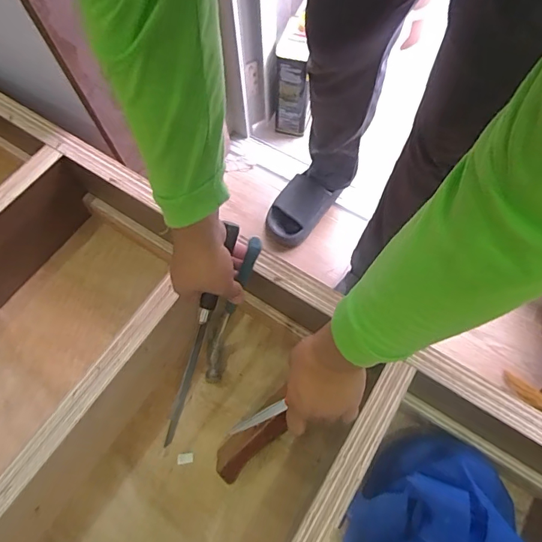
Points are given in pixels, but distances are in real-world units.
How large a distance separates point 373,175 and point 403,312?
729 millimetres

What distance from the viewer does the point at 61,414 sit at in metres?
0.501

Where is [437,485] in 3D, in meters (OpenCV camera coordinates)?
(0.191, 0.245, 0.490)

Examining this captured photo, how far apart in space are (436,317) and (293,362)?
218mm

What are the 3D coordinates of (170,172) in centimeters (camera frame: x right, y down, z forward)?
(-9.0, -8.8, 38.4)

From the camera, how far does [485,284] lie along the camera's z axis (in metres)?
0.257

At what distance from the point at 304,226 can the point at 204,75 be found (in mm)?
662

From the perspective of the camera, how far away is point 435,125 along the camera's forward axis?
0.559 m

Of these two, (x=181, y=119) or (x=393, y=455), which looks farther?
(x=393, y=455)

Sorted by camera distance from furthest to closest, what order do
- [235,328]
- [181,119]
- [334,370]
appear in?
[235,328]
[334,370]
[181,119]

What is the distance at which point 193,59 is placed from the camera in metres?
0.329

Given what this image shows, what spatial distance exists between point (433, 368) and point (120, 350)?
0.391 metres

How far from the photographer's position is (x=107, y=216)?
76.4cm

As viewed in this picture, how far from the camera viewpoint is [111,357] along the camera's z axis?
0.531m

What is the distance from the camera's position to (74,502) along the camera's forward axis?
0.594 meters

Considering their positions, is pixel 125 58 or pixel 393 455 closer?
pixel 125 58

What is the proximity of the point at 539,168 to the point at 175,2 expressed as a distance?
256mm

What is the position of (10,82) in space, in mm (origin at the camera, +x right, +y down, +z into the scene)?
(-522, -378, 858)

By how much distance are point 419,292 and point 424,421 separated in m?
0.399

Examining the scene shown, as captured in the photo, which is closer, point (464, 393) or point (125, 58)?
point (125, 58)

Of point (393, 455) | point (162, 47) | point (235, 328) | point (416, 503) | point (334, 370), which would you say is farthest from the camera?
point (235, 328)

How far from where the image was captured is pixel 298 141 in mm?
1225

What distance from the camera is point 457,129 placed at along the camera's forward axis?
1.715 feet
